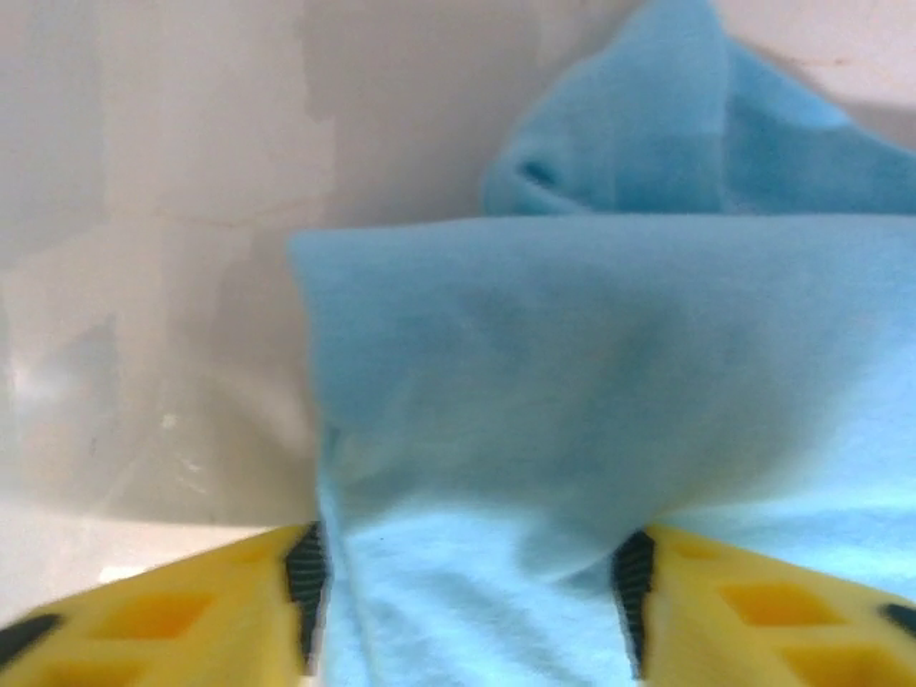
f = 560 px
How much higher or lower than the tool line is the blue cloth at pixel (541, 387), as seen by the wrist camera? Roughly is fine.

3 cm up

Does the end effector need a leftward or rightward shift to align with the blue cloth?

right

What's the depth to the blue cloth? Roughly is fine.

8 cm

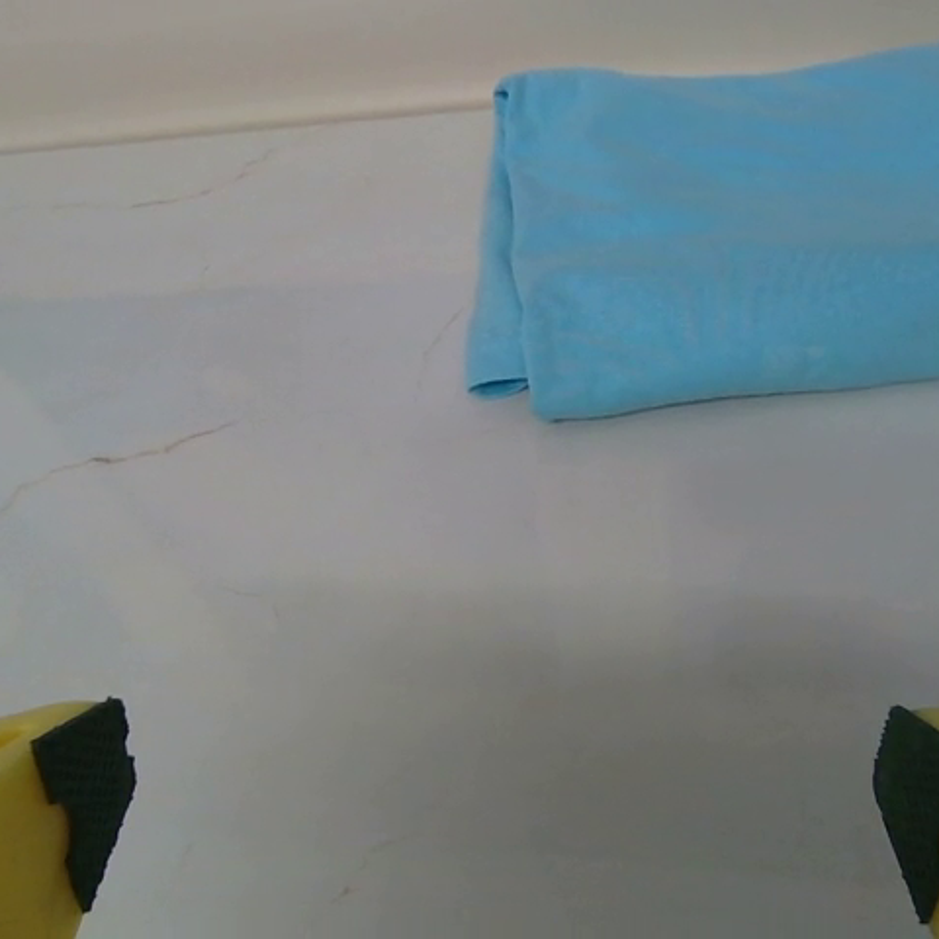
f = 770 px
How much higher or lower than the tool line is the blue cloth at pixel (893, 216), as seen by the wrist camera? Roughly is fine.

3 cm up

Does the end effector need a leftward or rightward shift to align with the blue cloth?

right

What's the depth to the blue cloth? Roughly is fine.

26 cm

